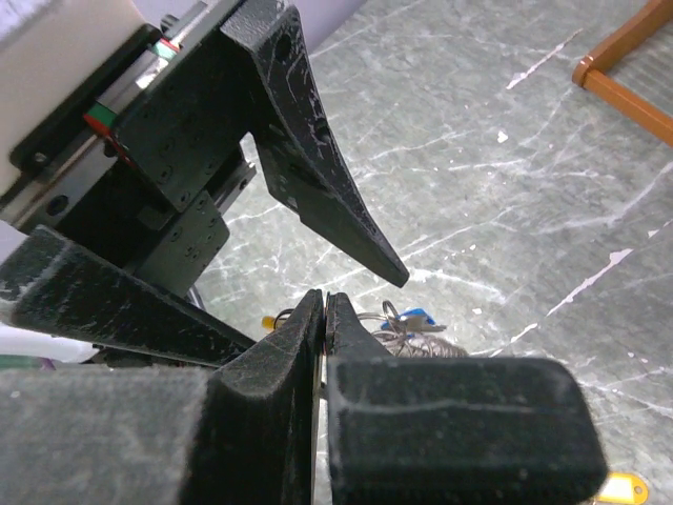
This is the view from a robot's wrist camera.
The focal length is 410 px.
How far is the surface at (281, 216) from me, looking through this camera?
Somewhere near 569 mm.
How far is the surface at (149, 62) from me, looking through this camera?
Somewhere near 106 mm.
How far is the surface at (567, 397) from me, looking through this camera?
Somewhere near 38 mm.
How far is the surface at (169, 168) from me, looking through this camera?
Somewhere near 122 mm.
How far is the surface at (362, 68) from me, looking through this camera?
Somewhere near 590 mm.
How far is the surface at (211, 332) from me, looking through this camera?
Somewhere near 141 mm.
